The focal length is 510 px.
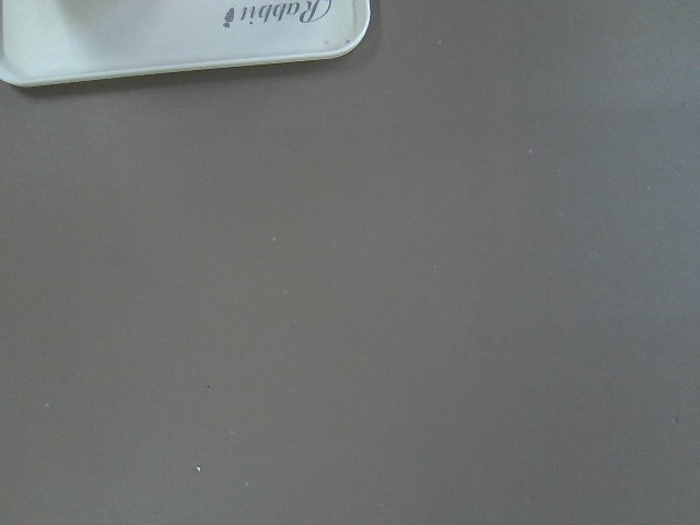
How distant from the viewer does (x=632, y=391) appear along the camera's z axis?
38.0 cm

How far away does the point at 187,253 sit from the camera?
394mm

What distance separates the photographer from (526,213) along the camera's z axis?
39.3cm

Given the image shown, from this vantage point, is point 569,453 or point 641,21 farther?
point 641,21

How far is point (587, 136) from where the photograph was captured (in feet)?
1.303

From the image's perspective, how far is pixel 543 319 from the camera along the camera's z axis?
1.264 ft

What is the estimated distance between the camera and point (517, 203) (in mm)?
393

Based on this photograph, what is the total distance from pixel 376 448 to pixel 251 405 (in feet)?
0.327

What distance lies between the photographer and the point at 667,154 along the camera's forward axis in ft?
1.296

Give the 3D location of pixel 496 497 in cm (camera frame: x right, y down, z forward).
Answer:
(10.7, 17.1, 37.5)

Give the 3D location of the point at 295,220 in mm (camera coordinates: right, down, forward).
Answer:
(-42, -35, 395)

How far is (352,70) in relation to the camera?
40.4cm

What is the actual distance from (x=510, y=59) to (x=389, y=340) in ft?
0.792

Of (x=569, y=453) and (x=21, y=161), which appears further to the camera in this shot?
(x=21, y=161)

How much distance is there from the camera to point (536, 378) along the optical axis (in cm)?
38.2

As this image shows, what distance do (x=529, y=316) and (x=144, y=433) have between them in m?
0.303

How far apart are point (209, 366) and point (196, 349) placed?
17mm

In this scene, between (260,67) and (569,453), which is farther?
(260,67)

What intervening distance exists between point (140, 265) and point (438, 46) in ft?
0.953

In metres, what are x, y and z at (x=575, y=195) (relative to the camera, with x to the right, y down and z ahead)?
(0.174, -0.054, 0.393)

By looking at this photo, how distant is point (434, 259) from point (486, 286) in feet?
0.143
